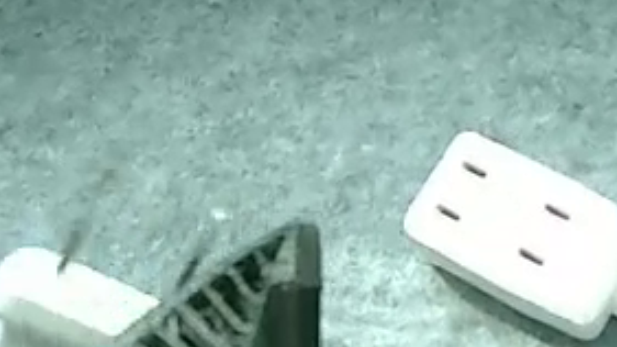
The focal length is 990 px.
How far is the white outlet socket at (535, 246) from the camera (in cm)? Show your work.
Physical size ≈ 3.1 cm
Edge pixels: (504, 302), (574, 180)
Size in pixels = √((574 - 504)² + (302 - 180)²) = 141 px
Distance = focal length · physical size / size in pixels = 990 · 3.1 / 141 = 21.8 cm
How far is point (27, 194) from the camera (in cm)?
28.8
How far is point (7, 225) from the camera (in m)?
0.285
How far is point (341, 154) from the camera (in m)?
0.264
